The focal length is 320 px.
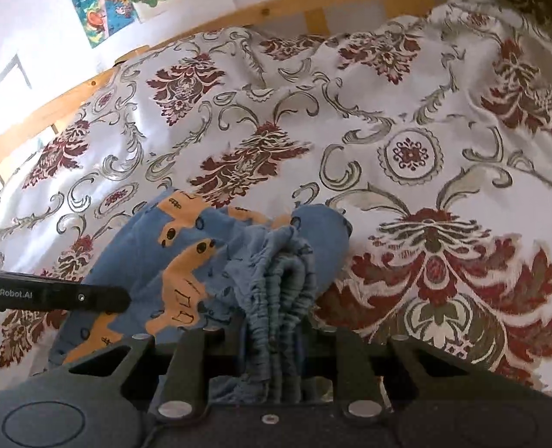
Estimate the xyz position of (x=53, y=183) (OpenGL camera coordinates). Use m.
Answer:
(-0.352, 0.069, -0.423)

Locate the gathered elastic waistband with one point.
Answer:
(280, 286)

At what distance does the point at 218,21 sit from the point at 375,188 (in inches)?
26.45

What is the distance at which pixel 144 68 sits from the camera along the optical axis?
1.959 ft

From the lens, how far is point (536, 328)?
0.123 metres

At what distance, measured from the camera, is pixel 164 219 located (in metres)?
0.241

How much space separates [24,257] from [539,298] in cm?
54.2

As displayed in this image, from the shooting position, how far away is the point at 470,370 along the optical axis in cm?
6.3

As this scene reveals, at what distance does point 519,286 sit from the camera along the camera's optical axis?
140 mm

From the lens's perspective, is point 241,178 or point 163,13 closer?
point 241,178

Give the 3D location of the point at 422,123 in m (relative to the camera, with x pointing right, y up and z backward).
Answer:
(0.168, 0.117, -0.333)

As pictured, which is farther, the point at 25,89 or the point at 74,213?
the point at 25,89

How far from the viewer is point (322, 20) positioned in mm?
638

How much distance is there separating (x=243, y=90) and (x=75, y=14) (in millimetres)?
862

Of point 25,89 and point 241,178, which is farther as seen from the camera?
point 25,89

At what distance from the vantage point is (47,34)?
2.799ft

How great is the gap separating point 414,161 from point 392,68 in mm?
212

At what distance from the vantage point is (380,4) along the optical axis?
573mm
